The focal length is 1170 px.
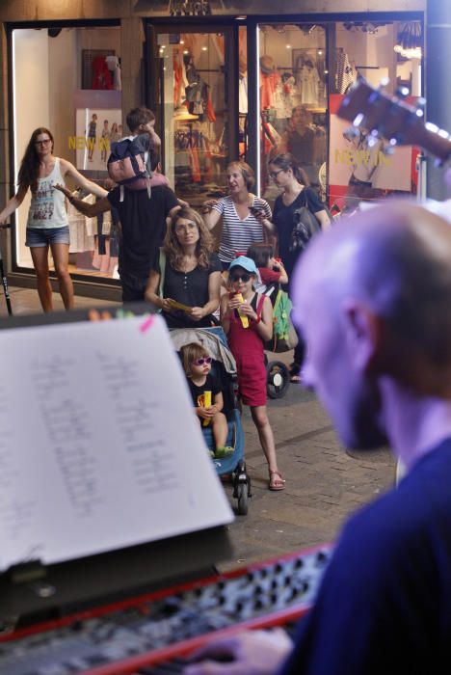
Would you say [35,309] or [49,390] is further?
[35,309]

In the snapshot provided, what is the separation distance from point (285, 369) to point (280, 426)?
36.7 inches

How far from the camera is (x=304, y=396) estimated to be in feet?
29.8

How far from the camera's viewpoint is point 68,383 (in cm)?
213

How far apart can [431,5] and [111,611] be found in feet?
13.7

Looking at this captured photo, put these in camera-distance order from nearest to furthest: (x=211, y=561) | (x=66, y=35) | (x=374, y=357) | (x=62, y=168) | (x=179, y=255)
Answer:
(x=374, y=357) < (x=211, y=561) < (x=179, y=255) < (x=62, y=168) < (x=66, y=35)

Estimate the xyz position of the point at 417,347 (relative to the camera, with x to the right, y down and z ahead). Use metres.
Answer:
(0.23, 0.01, 1.42)

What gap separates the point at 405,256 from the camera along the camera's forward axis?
141 centimetres

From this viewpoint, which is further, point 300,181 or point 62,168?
point 62,168

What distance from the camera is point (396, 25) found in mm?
12523

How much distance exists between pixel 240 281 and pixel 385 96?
134 inches

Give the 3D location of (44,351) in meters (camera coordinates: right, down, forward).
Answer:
(-0.33, 0.03, 2.15)

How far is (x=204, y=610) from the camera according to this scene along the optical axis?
1.89 m

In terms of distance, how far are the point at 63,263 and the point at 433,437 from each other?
9.78 metres

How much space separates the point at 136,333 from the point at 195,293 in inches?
184

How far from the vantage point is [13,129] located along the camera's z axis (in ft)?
49.3

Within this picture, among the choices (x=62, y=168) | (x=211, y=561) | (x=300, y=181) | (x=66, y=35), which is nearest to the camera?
(x=211, y=561)

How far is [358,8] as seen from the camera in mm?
12516

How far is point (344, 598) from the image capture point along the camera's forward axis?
1.32m

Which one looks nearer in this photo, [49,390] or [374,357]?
[374,357]

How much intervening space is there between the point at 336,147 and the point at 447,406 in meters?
11.1

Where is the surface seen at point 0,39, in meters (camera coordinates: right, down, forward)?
(-2.83, -3.75, 14.73)

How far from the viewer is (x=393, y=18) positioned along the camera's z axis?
41.1ft
